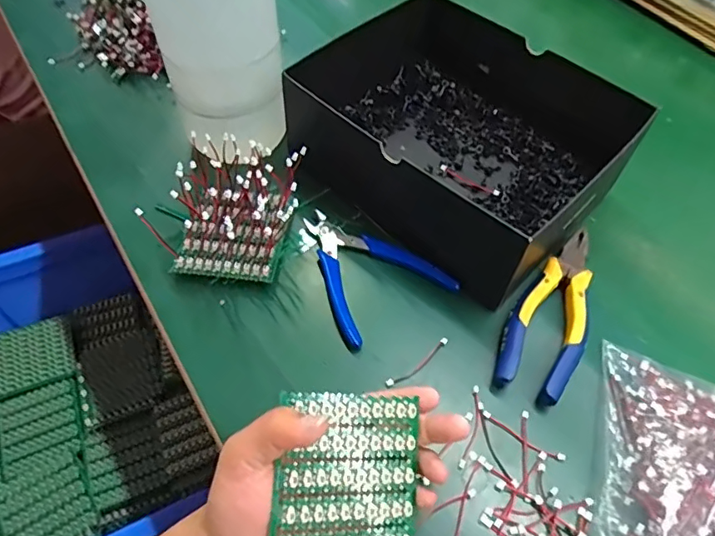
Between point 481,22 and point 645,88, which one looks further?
point 645,88

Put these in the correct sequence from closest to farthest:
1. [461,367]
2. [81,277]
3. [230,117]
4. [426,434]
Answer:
[426,434] < [461,367] < [230,117] < [81,277]

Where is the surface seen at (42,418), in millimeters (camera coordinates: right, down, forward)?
(-347, 165, 596)

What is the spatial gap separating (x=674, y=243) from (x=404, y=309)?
62.8 centimetres

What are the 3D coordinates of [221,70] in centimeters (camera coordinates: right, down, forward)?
(-10.5, -15.3, 41.7)

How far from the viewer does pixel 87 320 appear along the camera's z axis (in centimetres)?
68.4

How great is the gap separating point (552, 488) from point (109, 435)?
18.34 inches

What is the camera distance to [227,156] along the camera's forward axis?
42.8cm

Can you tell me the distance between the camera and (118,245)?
44.3cm

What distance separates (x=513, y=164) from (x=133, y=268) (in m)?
0.34

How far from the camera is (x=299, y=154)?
413 millimetres

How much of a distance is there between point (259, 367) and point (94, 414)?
30.5 centimetres

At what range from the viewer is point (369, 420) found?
0.30m

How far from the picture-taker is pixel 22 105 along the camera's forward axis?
1009mm

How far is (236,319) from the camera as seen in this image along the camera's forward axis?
0.41 metres

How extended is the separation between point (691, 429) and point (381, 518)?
0.20m

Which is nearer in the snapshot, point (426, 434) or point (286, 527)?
point (286, 527)

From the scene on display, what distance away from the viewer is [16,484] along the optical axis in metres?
0.55

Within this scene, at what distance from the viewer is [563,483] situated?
0.34 meters

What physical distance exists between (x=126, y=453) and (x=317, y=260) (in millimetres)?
328

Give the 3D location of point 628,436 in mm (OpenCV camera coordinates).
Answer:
(182, 114, 362)

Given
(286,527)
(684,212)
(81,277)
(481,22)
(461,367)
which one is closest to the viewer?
(286,527)

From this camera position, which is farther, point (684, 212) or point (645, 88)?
point (684, 212)
